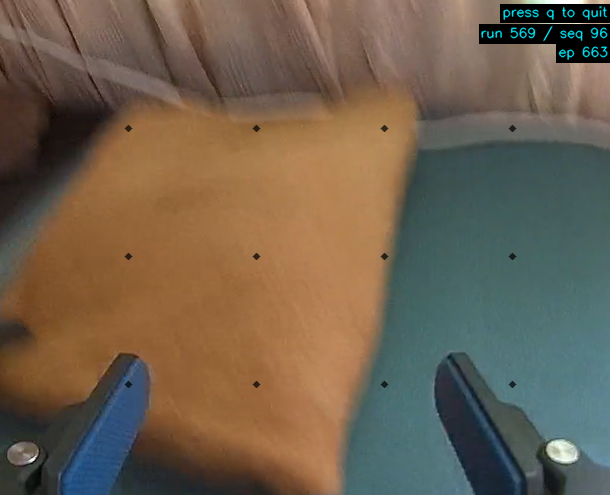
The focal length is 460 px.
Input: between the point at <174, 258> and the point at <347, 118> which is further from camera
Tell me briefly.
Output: The point at <347, 118>, it's more distant.
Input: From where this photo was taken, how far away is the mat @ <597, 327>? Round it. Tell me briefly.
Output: Estimated at 24 cm.
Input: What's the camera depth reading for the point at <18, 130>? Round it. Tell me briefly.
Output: It's about 45 cm away.
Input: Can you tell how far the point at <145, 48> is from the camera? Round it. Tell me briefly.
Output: 45 cm or so.
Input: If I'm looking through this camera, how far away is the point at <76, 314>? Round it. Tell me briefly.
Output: It's roughly 22 cm from the lens.
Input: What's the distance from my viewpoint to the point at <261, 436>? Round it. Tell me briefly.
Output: That's 17 cm.
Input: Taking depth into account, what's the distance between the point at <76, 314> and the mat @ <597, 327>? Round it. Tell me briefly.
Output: About 31 cm apart.
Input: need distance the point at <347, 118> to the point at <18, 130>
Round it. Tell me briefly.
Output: Approximately 39 cm.
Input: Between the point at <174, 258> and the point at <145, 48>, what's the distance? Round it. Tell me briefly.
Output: It comes to 33 cm.
